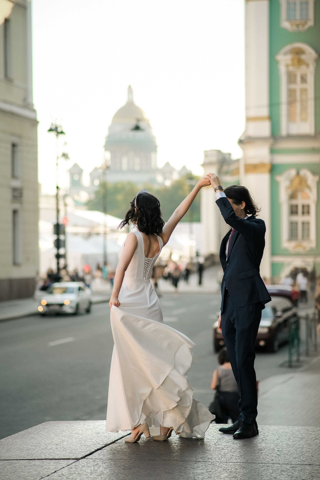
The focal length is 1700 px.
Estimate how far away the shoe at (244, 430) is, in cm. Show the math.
Opposite edges: (233, 433), (257, 433)
True span across the view ≈ 16.7 cm
Apparent span = 257 - 233 = 24 px
Depth = focal length · true span / apparent span = 1700 · 16.7 / 24 = 1182.9 cm
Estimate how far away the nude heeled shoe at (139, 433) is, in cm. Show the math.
Opposite edges: (124, 439), (149, 431)
True span across the view ≈ 18.4 cm
Apparent span = √((149 - 124)² + (439 - 431)²) = 26 px
Depth = focal length · true span / apparent span = 1700 · 18.4 / 26 = 1203.1 cm
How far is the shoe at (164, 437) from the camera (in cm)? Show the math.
Opposite edges: (153, 439), (173, 429)
True span across the view ≈ 15.8 cm
Apparent span = √((173 - 153)² + (439 - 429)²) = 22 px
Depth = focal length · true span / apparent span = 1700 · 15.8 / 22 = 1220.9 cm
